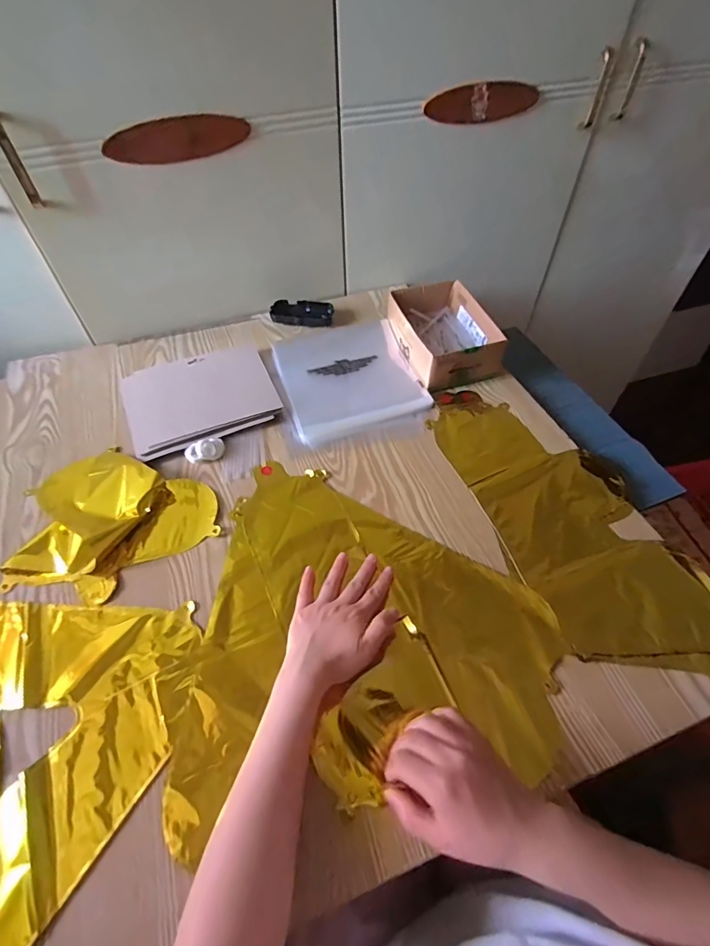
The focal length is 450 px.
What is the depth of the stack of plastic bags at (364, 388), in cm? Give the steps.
Endpoints: (288, 403), (409, 364)
Actual span ≈ 20.0 cm
Span in the image = √((409 − 288)² + (403 − 364)²) = 127 px
Depth = focal length × actual span ÷ span in the image = 450 × 20.0 ÷ 127 = 70.9 cm
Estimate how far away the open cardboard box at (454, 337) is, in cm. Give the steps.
Endpoints: (432, 284), (464, 385)
Actual span ≈ 17.0 cm
Span in the image = √((464 − 432)² + (385 − 284)²) = 106 px
Depth = focal length × actual span ÷ span in the image = 450 × 17.0 ÷ 106 = 72.2 cm
